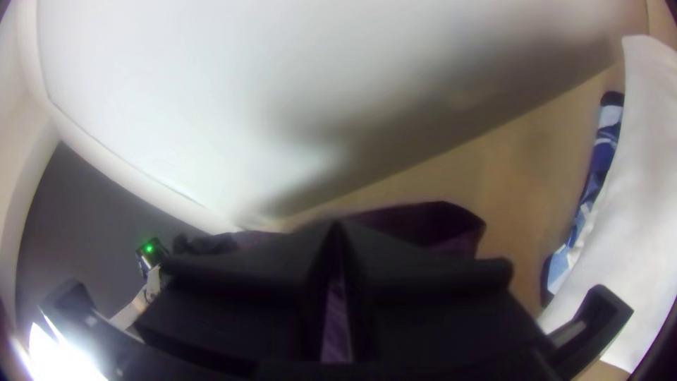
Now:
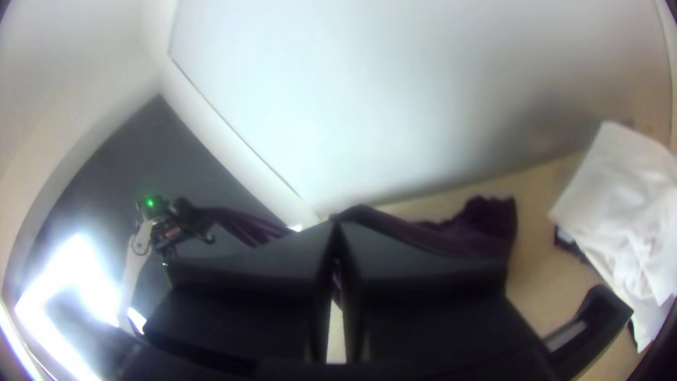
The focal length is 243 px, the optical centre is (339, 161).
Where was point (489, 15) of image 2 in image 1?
out of view
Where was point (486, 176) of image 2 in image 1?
[404, 150]
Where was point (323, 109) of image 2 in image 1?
[175, 116]
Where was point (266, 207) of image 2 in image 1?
[193, 225]
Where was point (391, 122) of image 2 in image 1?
[248, 110]
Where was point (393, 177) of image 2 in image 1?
[286, 174]
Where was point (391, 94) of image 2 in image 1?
[232, 74]
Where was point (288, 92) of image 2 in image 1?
[139, 107]
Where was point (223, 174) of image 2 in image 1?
[139, 204]
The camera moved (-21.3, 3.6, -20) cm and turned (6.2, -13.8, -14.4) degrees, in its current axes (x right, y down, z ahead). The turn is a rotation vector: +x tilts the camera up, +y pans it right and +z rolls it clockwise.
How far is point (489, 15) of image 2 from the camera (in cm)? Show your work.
In image 1: out of view, so can't triangulate
Depth ~ 39.6 cm
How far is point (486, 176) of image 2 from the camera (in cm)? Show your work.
In image 1: (404, 150)
Lens distortion: too large to triangulate
Depth ~ 69.9 cm
